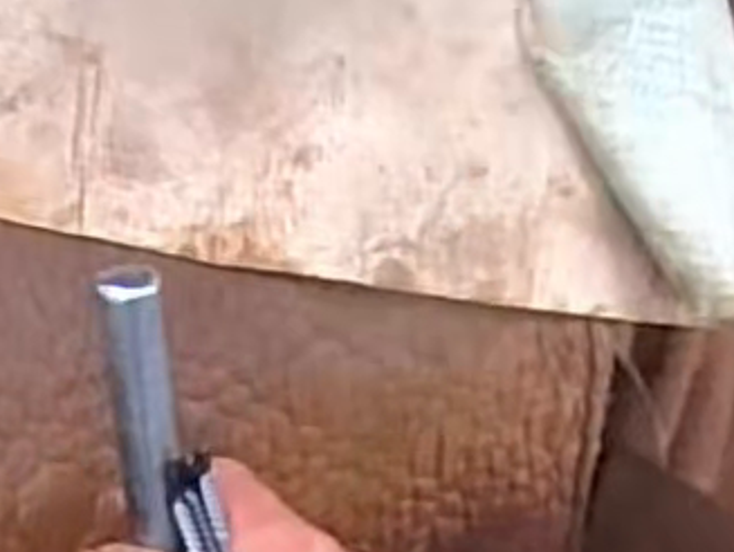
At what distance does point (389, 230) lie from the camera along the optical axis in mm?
484

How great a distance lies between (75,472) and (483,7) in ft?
0.79

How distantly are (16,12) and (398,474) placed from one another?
0.25 m

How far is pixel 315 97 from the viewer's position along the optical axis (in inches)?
18.98

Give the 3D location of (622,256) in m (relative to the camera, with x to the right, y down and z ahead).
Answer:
(0.105, -0.008, 0.528)

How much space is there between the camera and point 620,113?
19.67 inches

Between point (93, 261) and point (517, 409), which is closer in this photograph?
point (93, 261)

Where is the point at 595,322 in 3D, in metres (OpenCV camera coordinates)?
(0.096, 0.019, 0.541)

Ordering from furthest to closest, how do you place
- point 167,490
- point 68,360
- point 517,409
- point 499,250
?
point 517,409, point 499,250, point 68,360, point 167,490

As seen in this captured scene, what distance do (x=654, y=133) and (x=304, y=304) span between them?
153 mm

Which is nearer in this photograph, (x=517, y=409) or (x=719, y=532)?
(x=719, y=532)

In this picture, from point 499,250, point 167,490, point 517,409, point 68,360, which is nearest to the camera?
point 167,490

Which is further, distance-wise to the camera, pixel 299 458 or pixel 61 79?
pixel 299 458

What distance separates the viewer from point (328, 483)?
1.721 ft

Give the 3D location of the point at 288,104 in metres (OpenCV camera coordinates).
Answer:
(-0.030, -0.065, 0.476)

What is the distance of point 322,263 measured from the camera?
0.47 meters

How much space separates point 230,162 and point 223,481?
134 millimetres

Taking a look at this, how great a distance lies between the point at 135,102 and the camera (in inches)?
17.94

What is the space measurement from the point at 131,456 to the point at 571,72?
0.763 ft

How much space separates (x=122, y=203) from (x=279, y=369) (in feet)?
0.30

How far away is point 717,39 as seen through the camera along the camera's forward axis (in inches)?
21.00

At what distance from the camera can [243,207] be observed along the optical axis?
0.46 metres

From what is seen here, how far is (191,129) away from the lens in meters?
0.46
